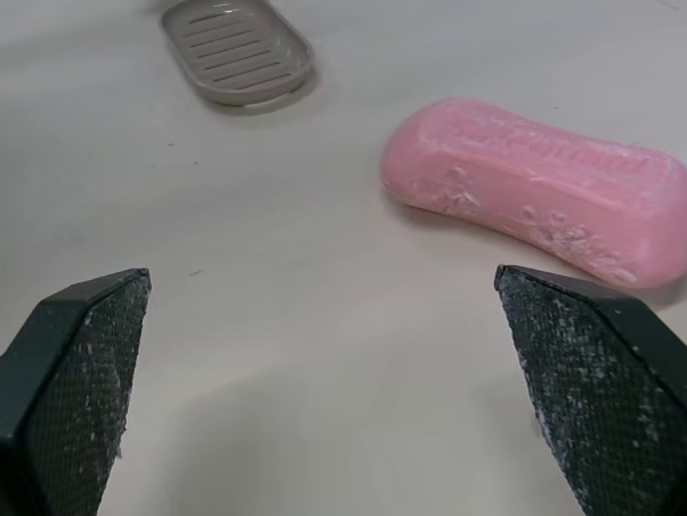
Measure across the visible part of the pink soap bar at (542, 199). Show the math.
Actual size: about 3.6 cm
Edge pixels: (527, 241), (569, 132)
Size in the image = sqrt((569 - 527)^2 + (241 - 132)^2) = 117 px
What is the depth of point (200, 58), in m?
0.243
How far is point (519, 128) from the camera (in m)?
0.158
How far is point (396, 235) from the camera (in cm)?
16.8
